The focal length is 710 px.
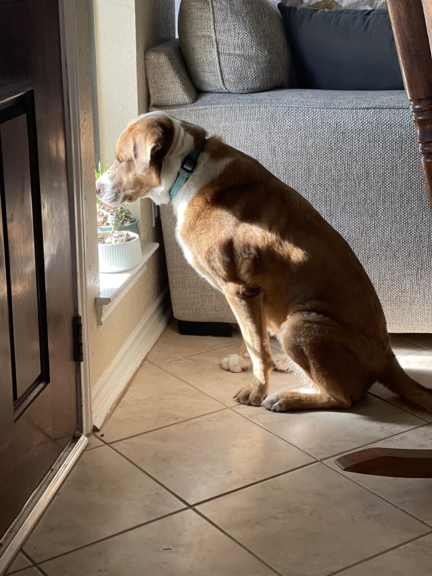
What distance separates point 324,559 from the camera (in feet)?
4.74

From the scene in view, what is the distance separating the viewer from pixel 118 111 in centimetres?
238

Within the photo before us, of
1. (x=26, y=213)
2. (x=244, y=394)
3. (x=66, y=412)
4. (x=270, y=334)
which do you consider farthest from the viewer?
(x=270, y=334)

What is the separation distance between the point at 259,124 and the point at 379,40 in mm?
623

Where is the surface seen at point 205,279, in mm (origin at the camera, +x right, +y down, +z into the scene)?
(-36, -30, 2471)

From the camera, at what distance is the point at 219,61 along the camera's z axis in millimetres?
2439

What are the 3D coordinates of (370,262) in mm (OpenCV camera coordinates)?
(534, -88, 2447)

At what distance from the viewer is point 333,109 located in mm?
2320

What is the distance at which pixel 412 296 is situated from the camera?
2.47 meters

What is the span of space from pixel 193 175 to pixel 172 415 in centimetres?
70

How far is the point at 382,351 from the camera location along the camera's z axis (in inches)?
81.6

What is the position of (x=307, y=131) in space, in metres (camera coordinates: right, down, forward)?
(0.30, -0.51, 2.33)

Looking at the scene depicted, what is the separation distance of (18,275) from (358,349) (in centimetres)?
101

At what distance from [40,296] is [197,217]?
63cm

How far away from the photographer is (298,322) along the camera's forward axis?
6.59 ft

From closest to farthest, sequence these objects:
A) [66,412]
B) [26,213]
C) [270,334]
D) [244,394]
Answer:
[26,213]
[66,412]
[244,394]
[270,334]

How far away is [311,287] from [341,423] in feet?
1.31

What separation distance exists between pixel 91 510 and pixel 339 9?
2.11 m

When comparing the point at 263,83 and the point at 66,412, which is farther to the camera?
the point at 263,83

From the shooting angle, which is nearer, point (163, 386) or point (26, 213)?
point (26, 213)

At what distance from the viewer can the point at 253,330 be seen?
208 centimetres

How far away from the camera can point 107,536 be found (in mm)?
1511

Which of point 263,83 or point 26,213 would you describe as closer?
point 26,213
